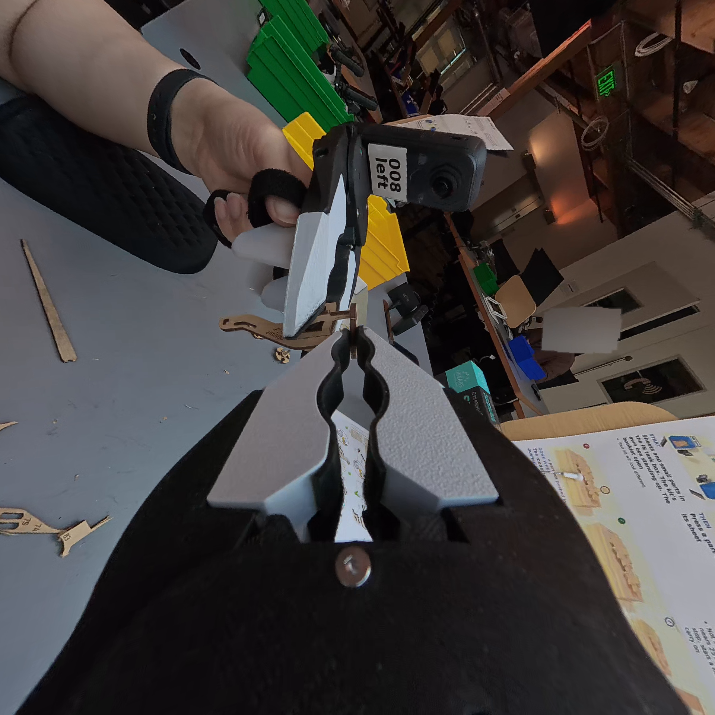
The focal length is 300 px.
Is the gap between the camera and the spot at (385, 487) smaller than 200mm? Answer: yes
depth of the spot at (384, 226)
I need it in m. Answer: Roughly 0.731m.
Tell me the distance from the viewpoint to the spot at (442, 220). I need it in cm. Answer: The camera is 267.8cm from the spot at (442, 220).
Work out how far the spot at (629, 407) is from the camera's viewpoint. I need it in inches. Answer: The camera is 15.7in from the spot at (629, 407).
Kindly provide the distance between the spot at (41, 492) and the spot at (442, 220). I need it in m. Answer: About 2.970m, straight-line.
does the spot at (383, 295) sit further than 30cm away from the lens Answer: yes
